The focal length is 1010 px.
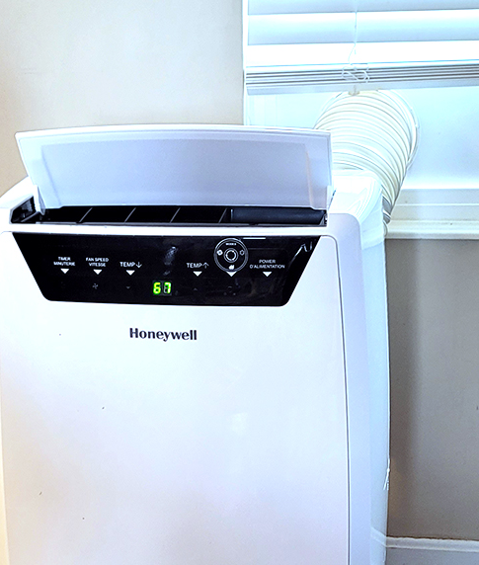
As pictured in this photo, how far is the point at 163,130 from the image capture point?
1.15 m

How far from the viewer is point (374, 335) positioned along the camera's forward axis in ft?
4.12

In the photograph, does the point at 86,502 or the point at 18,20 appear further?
the point at 18,20

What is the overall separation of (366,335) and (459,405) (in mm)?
747

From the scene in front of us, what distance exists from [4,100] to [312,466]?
0.98 metres

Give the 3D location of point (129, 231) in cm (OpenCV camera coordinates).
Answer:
(-13, -6, 117)

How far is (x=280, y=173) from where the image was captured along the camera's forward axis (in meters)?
1.18

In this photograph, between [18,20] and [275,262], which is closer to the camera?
[275,262]

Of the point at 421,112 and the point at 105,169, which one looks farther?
the point at 421,112

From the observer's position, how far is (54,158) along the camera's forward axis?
1210 mm

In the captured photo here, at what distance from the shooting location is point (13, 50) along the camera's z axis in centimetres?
181

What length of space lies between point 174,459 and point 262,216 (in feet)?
1.02

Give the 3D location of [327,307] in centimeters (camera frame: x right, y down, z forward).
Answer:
(10, 3, 116)

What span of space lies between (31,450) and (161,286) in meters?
0.28

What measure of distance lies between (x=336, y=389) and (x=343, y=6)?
0.82m

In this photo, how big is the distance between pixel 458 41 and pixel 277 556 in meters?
0.95

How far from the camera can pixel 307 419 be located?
1.19 metres

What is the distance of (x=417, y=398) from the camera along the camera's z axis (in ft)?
6.17

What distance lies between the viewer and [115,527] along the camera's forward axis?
48.9 inches

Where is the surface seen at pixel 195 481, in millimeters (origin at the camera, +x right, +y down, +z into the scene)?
(-54, 242, 1216)

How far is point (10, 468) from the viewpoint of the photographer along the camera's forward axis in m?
1.26
